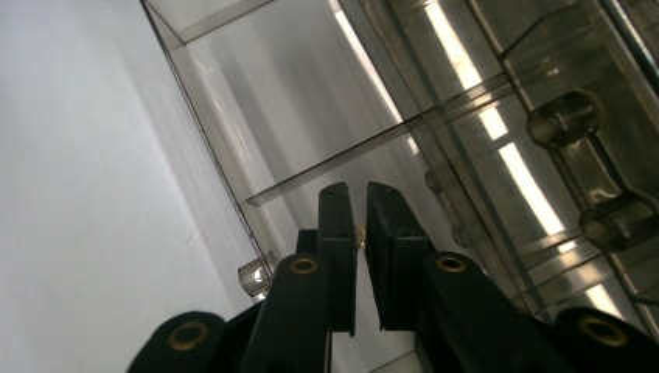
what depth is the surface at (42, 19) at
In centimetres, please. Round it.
The surface at (42, 19) sits about 16 centimetres away.
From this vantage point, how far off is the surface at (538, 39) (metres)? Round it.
Roughly 0.08 metres.
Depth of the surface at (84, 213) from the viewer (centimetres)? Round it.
Looks like 15 centimetres.
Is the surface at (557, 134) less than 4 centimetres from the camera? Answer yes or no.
No.
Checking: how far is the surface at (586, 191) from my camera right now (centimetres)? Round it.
The camera is 8 centimetres from the surface at (586, 191).
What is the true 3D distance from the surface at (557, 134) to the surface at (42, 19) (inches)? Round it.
They're about 9 inches apart.
